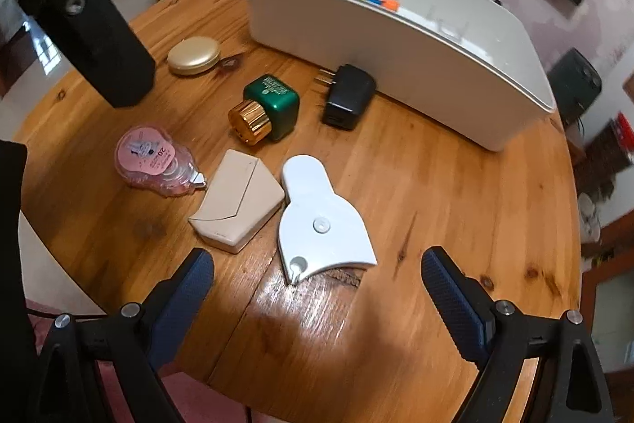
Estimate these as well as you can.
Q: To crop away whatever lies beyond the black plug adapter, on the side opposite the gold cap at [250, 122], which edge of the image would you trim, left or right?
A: Right
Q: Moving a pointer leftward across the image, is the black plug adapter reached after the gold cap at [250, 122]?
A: No
